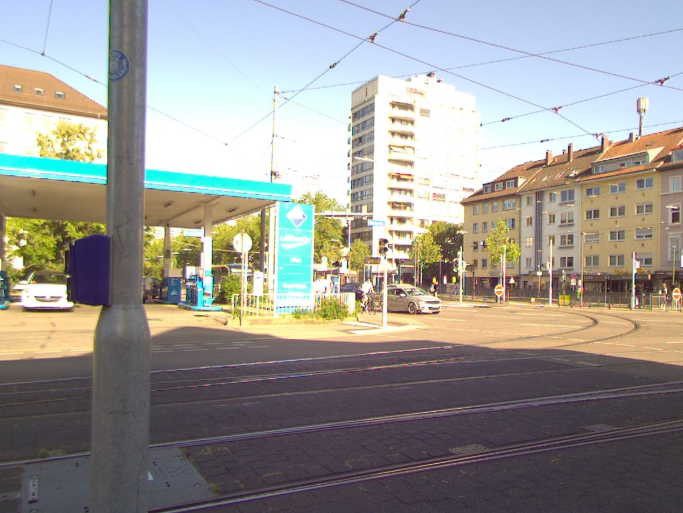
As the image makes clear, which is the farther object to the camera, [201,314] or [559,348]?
[201,314]

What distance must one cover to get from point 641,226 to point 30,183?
201ft

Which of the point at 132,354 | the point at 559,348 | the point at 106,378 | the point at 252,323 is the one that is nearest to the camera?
the point at 106,378

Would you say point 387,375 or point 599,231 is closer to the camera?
point 387,375

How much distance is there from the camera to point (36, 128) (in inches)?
2046

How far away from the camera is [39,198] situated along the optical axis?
27505mm

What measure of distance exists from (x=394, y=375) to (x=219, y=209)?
23.8m

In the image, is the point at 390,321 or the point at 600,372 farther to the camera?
the point at 390,321

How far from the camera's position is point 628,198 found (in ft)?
213

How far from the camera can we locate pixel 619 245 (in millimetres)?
65815

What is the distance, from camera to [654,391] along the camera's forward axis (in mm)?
7053

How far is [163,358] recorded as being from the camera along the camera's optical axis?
9898 millimetres

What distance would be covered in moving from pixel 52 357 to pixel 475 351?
777 cm

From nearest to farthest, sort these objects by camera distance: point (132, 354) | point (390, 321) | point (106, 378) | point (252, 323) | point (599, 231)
1. point (106, 378)
2. point (132, 354)
3. point (252, 323)
4. point (390, 321)
5. point (599, 231)

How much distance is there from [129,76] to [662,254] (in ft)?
227

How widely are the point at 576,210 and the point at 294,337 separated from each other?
215 ft

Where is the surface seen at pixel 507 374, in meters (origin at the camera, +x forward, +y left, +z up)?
(8.11, -2.40, -1.64)

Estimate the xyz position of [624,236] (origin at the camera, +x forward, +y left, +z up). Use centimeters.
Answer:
(6531, -3295, 223)

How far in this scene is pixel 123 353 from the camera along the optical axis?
11.1m

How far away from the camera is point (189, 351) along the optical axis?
11.2m

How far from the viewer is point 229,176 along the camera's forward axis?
23.4 meters

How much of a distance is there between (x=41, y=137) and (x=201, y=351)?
1939 inches

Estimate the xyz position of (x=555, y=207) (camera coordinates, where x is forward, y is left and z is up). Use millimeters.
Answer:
(74466, -28269, 6199)
